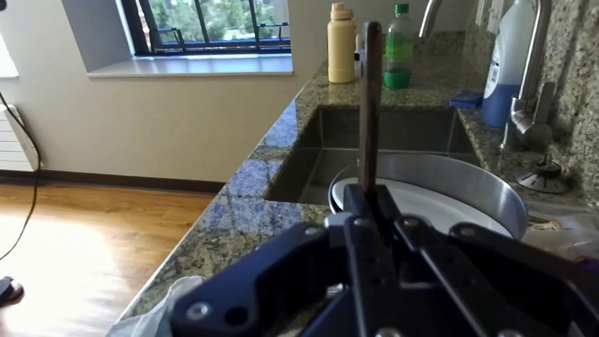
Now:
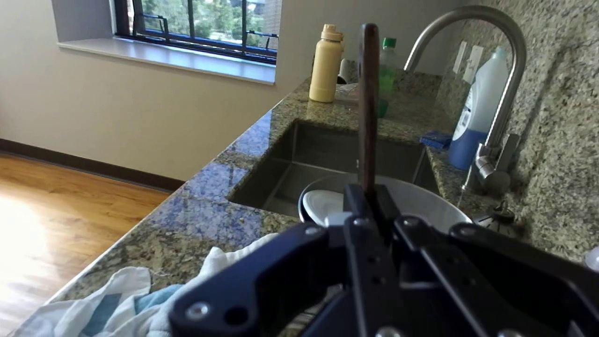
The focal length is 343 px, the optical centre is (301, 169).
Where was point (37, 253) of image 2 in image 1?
[107, 269]
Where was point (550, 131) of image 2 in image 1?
[589, 72]
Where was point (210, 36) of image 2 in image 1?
[225, 36]
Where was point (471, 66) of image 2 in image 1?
[495, 15]
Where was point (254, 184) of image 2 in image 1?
[287, 178]
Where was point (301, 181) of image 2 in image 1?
[334, 166]
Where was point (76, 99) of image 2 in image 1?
[113, 122]
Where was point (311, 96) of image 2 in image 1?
[331, 79]
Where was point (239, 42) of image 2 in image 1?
[253, 36]
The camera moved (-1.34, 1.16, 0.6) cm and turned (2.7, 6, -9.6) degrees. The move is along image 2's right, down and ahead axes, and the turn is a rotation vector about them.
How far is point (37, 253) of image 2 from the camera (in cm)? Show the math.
In image 1: (107, 269)
Lens distortion: small
With the camera's turn undone = (107, 269) rotated by (-2.7, -6, 9.6) degrees = (36, 255)
Parallax in y = 255 - 253 = 2 px, too small to triangulate
Estimated depth ≈ 167.0 cm
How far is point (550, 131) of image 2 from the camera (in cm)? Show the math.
In image 1: (589, 72)
Lens distortion: small
With the camera's turn undone = (589, 72) rotated by (-2.7, -6, 9.6) degrees = (540, 138)
Parallax in x = 540 - 550 = -10 px
Pixels from centre = 540 - 301 = 239 px
Depth = (focal length · move right - pixels from centre · move ahead) / parallax = (343 · (-1.34) - 239 · 0.6) / (-10) = (-459.62 - 143.4) / (-10) = -603.02 / (-10) = 60.3 cm
